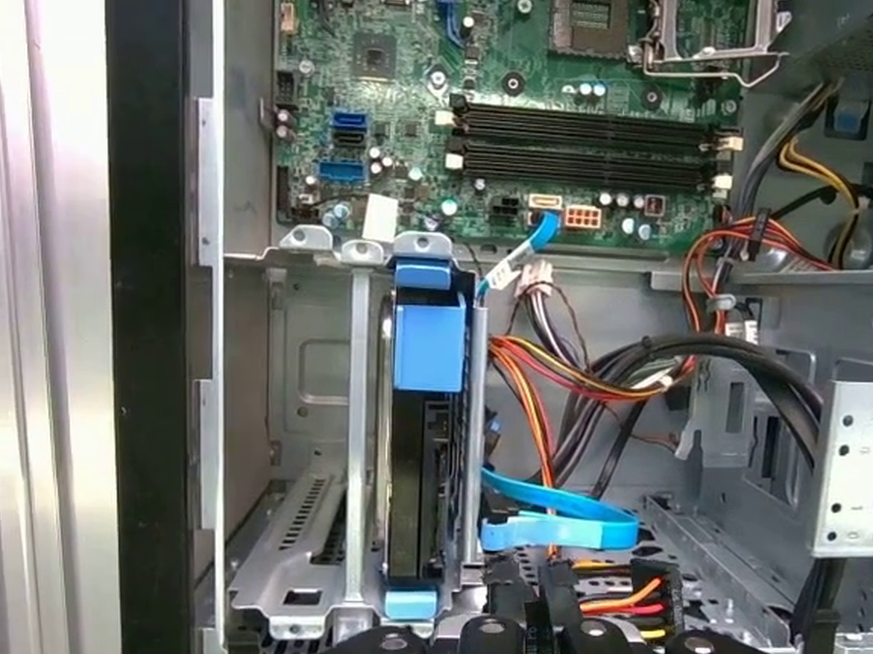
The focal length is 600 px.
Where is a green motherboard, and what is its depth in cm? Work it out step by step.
Position in the image: (383, 72)
Edges: (276, 114), (736, 125)
Apparent size = √((736 − 276)² + (125 − 114)²) = 460 px
Actual size ≈ 24.3 cm
Depth = focal length × actual size / apparent size = 600 × 24.3 / 460 = 31.7 cm
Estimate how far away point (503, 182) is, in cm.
31.9
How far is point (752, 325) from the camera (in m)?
0.302
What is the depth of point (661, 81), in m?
0.321
